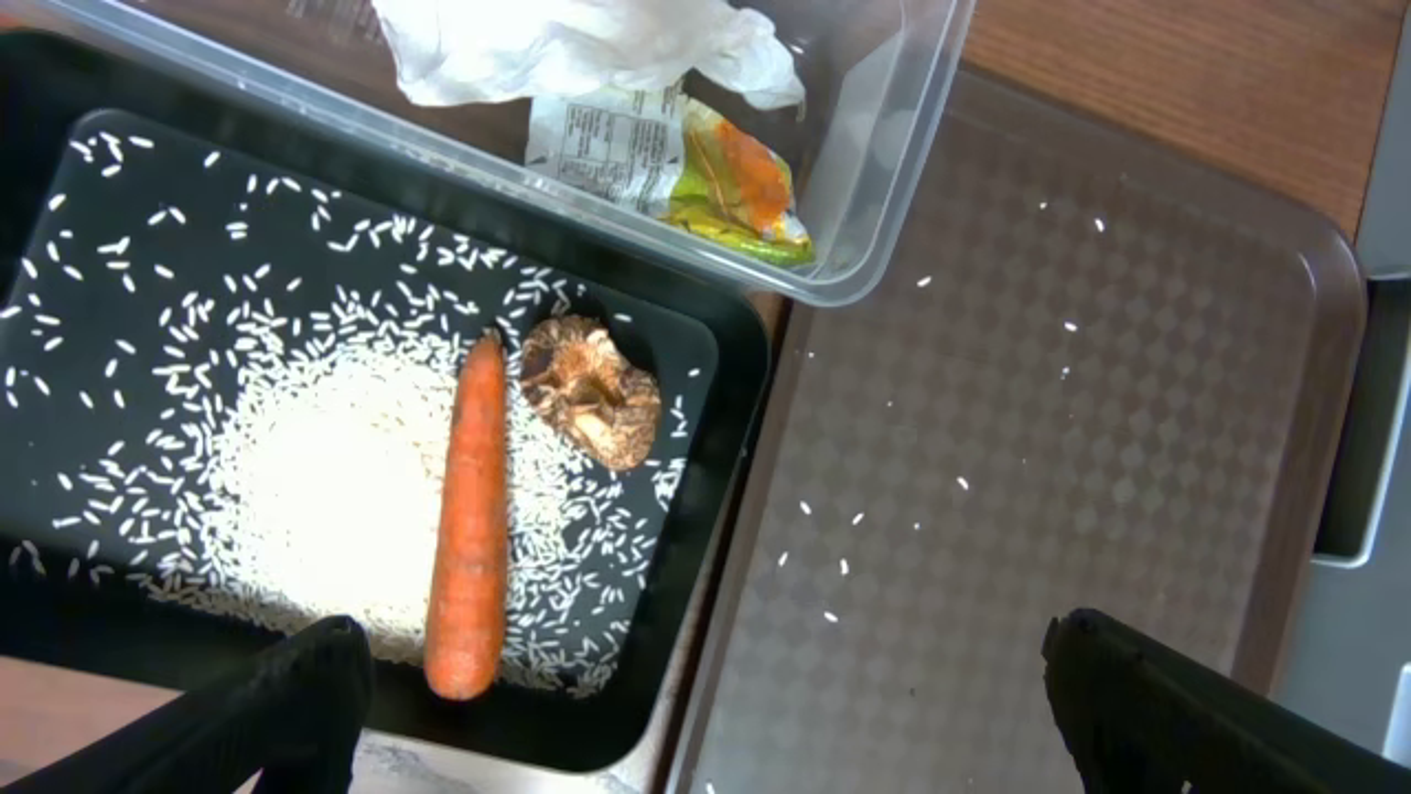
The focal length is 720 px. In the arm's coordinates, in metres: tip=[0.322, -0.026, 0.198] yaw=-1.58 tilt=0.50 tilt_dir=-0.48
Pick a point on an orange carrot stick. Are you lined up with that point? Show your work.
Orange carrot stick: pixel (461, 519)
Where the gripper would land: (588, 472)
Error right in the image ≈ -0.048 m
Error up in the image ≈ -0.013 m
Image right, in the arm's axes = (cos(yaw), sin(yaw)) = (cos(-1.58), sin(-1.58)) = (-0.009, -1.000)
Image up, in the arm's axes = (-sin(yaw), cos(yaw)) = (1.000, -0.009)
Move = error right × image right + error up × image up = -0.048 × (-0.009, -1.000) + (-0.013) × (1.000, -0.009) = (-0.013, 0.048) m
Goal = tip + move = (0.322, -0.026) + (-0.013, 0.048) = (0.309, 0.022) m
Distance to move = √((-0.013)² + 0.048²) = 0.050 m
Lined up (within 0.02 m)? 0.050 ≥ 0.02, so no
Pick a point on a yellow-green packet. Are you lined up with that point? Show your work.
Yellow-green packet: pixel (711, 170)
Where the gripper would land: (588, 472)
Error right in the image ≈ 0.039 m
Error up in the image ≈ 0.113 m
Image right, in the arm's axes = (cos(yaw), sin(yaw)) = (cos(-1.58), sin(-1.58)) = (-0.009, -1.000)
Image up, in the arm's axes = (-sin(yaw), cos(yaw)) = (1.000, -0.009)
Move = error right × image right + error up × image up = 0.039 × (-0.009, -1.000) + 0.113 × (1.000, -0.009) = (0.113, -0.040) m
Goal = tip + move = (0.322, -0.026) + (0.113, -0.040) = (0.435, -0.066) m
Distance to move = √(0.113² + (-0.040)²) = 0.120 m
Lined up (within 0.02 m)? 0.120 ≥ 0.02, so no
